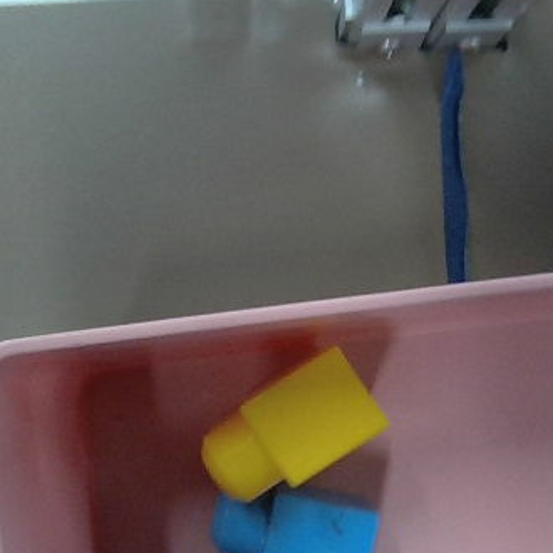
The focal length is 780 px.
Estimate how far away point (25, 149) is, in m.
0.316
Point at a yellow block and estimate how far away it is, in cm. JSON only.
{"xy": [317, 413], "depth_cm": 24.8}
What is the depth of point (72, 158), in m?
0.316
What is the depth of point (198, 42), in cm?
31.6
